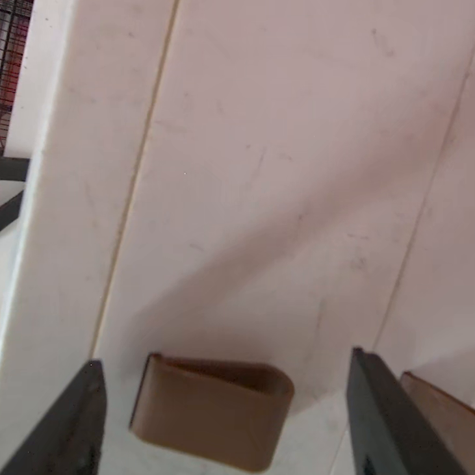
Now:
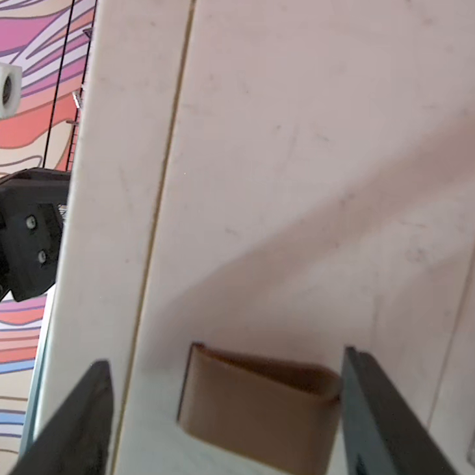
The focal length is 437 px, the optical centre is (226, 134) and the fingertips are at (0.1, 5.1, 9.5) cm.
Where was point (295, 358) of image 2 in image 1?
[245, 360]
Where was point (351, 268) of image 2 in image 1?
[302, 276]
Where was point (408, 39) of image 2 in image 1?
[369, 68]
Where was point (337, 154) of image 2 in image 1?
[298, 173]
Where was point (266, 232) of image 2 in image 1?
[228, 246]
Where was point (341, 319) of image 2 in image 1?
[289, 322]
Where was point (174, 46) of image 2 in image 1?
[151, 60]
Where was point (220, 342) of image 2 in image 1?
[177, 350]
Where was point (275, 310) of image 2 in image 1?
[230, 318]
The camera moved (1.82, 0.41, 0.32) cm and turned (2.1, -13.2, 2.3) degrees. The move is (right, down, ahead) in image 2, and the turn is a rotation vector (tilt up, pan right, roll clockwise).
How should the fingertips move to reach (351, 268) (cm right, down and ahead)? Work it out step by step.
Match in image 1: (302, 276)
Lens distortion: small
Corrected for the turn = (302, 276) rotated by (-2.1, 13.2, -2.3) degrees = (421, 300)
Shift in x = 421 − 351 = 70 px
Pixels from centre = 421 − 226 = 195 px
Depth = (focal length × move right − pixels from centre × move ahead) / shift = (437 × 1.82 − 195 × 0.32) / 70 = (795.34 − 62.4) / 70 = 732.94 / 70 = 10.5 cm
Right of the camera ≈ 3.0 cm
Down from the camera ≈ 3.0 cm
Offset = (right, down, depth) − fingertips = (3.0, 3.0, 10.5) − (0.1, 5.1, 9.5) = (2.9, -2.1, 1.0) cm
Between the fingers? no
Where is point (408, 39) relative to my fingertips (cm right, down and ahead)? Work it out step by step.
Match in image 1: (369, 68)
Lens distortion: small
Corrected for the turn = (369, 68) rotated by (-2.1, 13.2, -2.3) degrees = (488, 70)
Shift in x = 488 − 408 = 80 px
Pixels from centre = 488 − 226 = 262 px
Depth = (focal length × move right − pixels from centre × move ahead) / shift = (437 × 1.82 − 262 × 0.32) / 80 = (795.34 − 83.84) / 80 = 711.5 / 80 = 8.9 cm
Right of the camera = (x − centre x) × depth / focal length = (408 − 226) × 8.9 / 437 = 3.7 cm
Down from the camera = (y − centre y) × depth / focal length = (39 − 134) × 8.9 / 437 = -1.9 cm
Offset = (right, down, depth) − fingertips = (3.7, -1.9, 8.9) − (0.1, 5.1, 9.5) = (3.6, -7.0, -0.6) cm
Between the fingers? no
